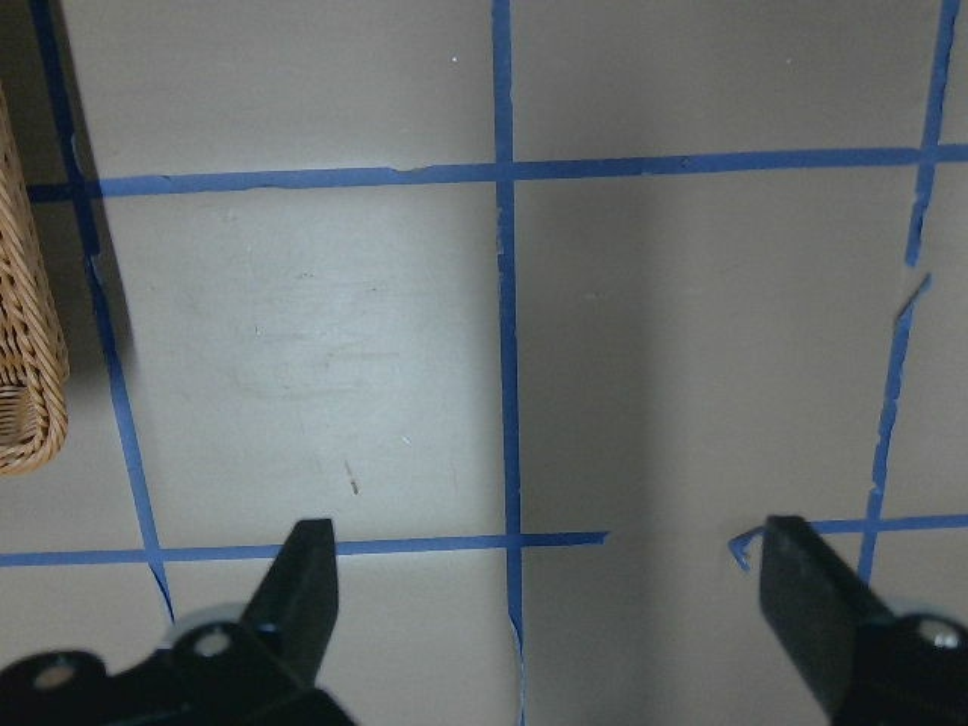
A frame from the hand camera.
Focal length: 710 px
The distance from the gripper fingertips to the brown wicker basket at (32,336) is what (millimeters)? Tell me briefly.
Approximately 324 millimeters.
